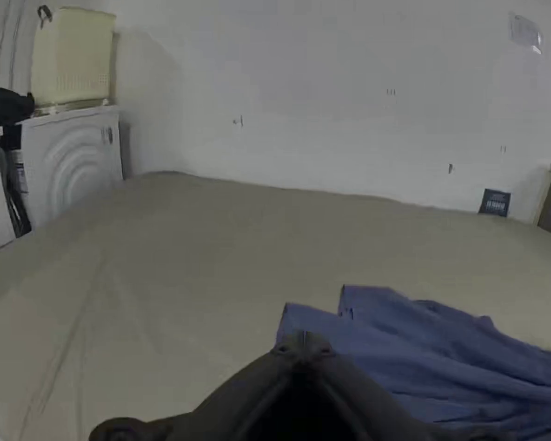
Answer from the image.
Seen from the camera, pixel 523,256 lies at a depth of 60.4 cm.
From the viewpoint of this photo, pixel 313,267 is 55.2 cm away.
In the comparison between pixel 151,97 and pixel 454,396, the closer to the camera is pixel 454,396.
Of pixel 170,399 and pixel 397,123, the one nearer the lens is pixel 170,399.
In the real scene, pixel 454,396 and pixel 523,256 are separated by 70.7 cm, point to point.
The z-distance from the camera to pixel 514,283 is 47.7 cm.
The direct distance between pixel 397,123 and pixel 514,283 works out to 77.8 cm.
